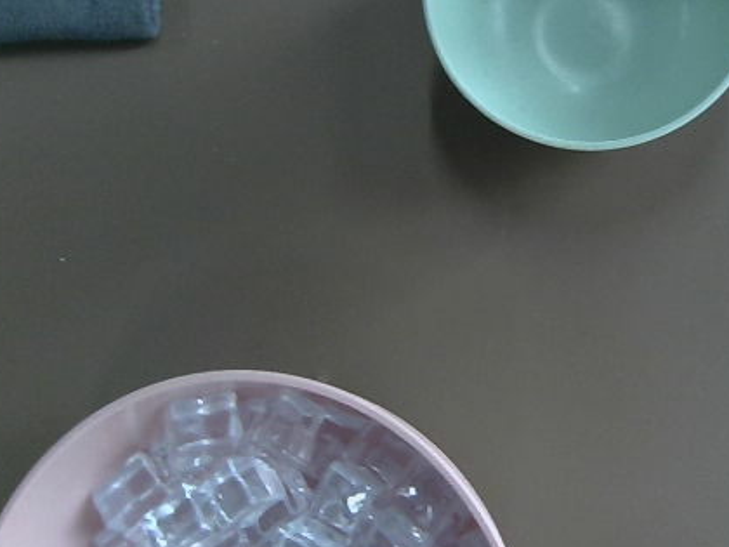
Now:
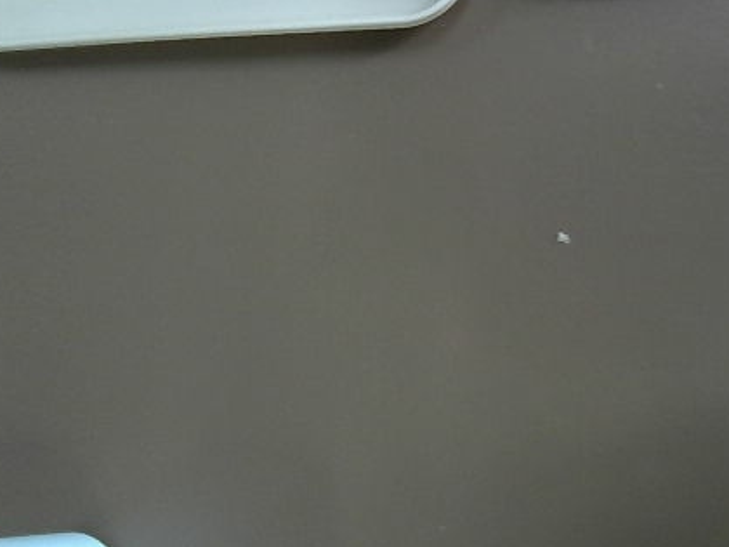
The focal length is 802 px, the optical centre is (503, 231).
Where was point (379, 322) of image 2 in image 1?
out of view
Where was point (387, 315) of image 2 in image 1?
out of view
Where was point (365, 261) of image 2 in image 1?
out of view
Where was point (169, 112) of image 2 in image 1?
out of view
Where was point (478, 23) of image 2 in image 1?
out of view
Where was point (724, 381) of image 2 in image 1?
[20, 405]
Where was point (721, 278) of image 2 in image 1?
[26, 318]
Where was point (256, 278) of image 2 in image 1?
out of view
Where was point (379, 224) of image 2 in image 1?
out of view
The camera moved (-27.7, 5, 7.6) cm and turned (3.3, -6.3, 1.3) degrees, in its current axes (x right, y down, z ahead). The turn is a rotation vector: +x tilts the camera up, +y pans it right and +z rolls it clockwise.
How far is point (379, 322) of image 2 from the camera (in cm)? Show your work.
Same point in image 1: out of view, so can't triangulate
Depth by eye ≈ 36.4 cm
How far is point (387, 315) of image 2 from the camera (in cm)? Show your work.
Same point in image 1: out of view, so can't triangulate
Depth by eye ≈ 36.4 cm
